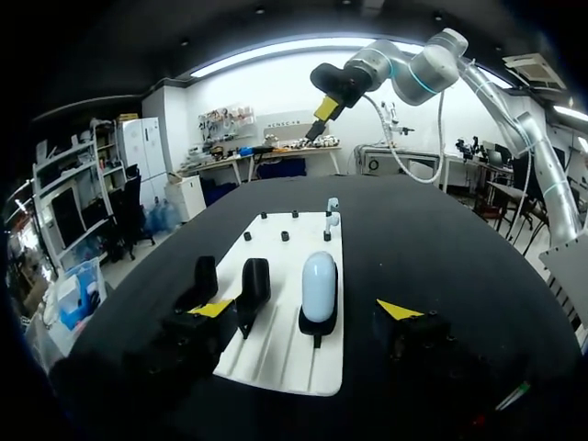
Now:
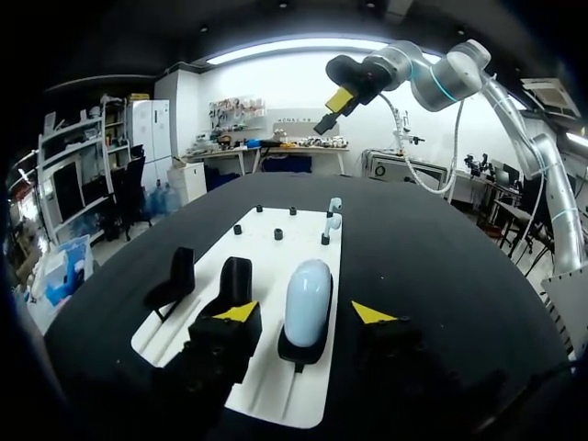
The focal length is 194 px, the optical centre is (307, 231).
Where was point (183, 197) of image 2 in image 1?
[182, 211]
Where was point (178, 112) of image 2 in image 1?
[168, 128]
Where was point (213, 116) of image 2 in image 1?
[203, 128]
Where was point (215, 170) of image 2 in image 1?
[211, 181]
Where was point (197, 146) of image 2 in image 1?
[190, 160]
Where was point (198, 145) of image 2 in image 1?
[192, 158]
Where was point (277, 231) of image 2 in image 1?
[283, 233]
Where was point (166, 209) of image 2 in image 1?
[167, 226]
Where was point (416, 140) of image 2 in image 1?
[406, 130]
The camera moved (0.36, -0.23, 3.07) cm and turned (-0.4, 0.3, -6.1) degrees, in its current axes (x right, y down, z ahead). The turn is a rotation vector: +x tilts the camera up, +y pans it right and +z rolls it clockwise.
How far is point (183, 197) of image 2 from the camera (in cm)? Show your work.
Match in image 1: (182, 211)
Lens distortion: too large to triangulate
Depth ≈ 229.2 cm
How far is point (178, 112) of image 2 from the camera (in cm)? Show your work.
Match in image 1: (168, 128)
Lens distortion: too large to triangulate
Depth ≈ 237.9 cm
